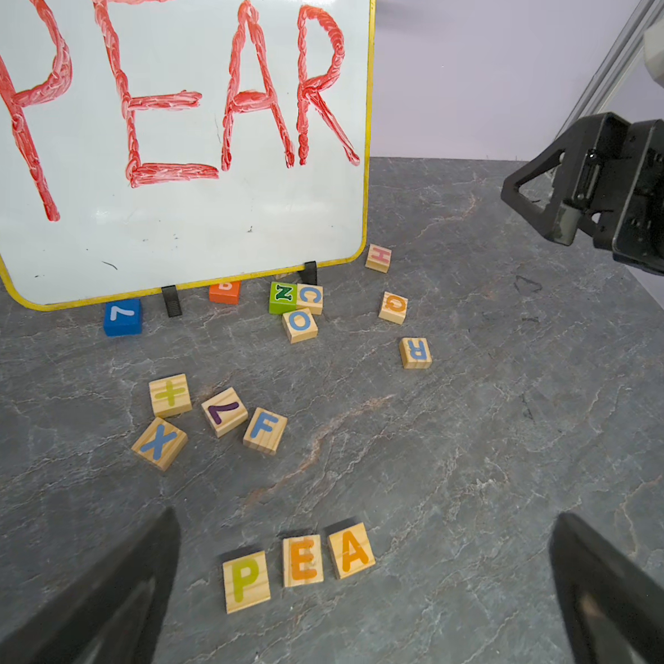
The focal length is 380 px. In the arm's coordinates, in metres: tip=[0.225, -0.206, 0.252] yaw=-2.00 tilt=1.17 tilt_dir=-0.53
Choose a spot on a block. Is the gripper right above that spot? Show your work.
Block: pixel (245, 571)
Spot straight below the gripper: (271, 615)
Offset right in the picture ≈ -0.023 m
Offset up in the picture ≈ 0.024 m
Picture right, in the arm's axes = (cos(yaw), sin(yaw)) = (cos(-2.00), sin(-2.00)) = (-0.416, -0.909)
Picture up, in the arm's axes = (-sin(yaw), cos(yaw)) = (0.909, -0.416)
Move = offset right × picture right + offset up × picture up = -0.023 × (-0.416, -0.909) + 0.024 × (0.909, -0.416) = (0.031, 0.011) m
Goal = tip + move = (0.225, -0.206) + (0.031, 0.011) = (0.256, -0.195) m
Distance to move = √(0.031² + 0.011²) = 0.033 m
Lined up (within 0.02 m)? 0.033 ≥ 0.02, so no
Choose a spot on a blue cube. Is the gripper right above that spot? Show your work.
Blue cube: pixel (121, 311)
Spot straight below the gripper: (271, 615)
Offset right in the picture ≈ -0.176 m
Offset up in the picture ≈ 0.221 m
Picture right, in the arm's axes = (cos(yaw), sin(yaw)) = (cos(-2.00), sin(-2.00)) = (-0.416, -0.909)
Picture up, in the arm's axes = (-sin(yaw), cos(yaw)) = (0.909, -0.416)
Move = offset right × picture right + offset up × picture up = -0.176 × (-0.416, -0.909) + 0.221 × (0.909, -0.416) = (0.274, 0.068) m
Goal = tip + move = (0.225, -0.206) + (0.274, 0.068) = (0.499, -0.138) m
Distance to move = √(0.274² + 0.068²) = 0.282 m
Lined up (within 0.02 m)? 0.282 ≥ 0.02, so no
